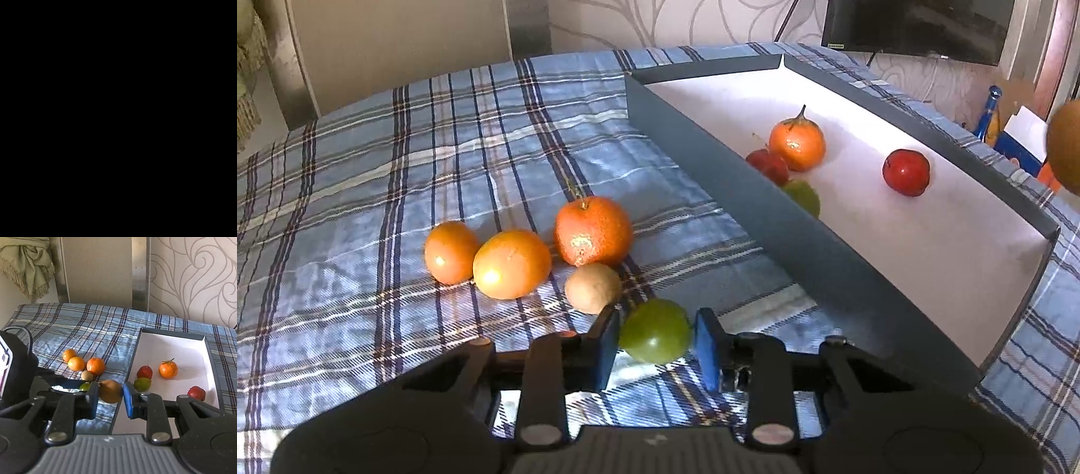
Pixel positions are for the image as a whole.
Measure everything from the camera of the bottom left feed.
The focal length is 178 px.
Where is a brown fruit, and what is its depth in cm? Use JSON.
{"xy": [110, 392], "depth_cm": 13.3}
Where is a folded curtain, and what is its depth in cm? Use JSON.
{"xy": [23, 249], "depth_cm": 55.1}
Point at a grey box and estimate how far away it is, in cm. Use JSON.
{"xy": [211, 363], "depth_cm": 33.2}
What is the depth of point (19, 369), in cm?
16.9
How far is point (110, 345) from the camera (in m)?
0.456
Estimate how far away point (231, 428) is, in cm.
5.1
